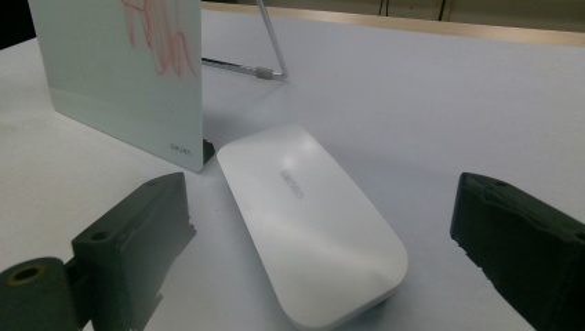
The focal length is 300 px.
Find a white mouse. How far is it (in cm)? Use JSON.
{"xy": [331, 251], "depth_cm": 14.2}
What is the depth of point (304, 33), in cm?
39.5
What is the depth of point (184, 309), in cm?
14.6
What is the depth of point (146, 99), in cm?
21.8
